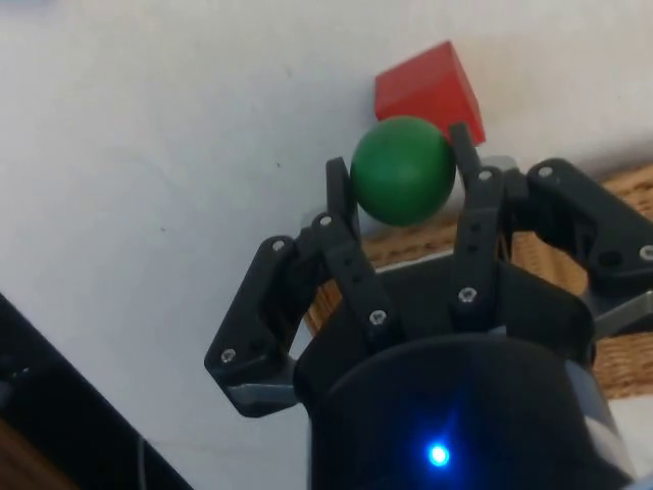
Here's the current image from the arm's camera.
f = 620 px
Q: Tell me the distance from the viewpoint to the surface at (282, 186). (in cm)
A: 44.8 cm from the camera.
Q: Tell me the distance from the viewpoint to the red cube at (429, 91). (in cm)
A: 34.1 cm from the camera.
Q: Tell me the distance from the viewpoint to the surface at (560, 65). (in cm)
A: 37.5 cm from the camera.
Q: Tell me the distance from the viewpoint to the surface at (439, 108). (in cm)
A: 34.6 cm from the camera.
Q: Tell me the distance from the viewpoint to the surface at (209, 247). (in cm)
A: 49.2 cm from the camera.
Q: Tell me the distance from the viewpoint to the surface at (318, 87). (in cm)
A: 39.7 cm from the camera.
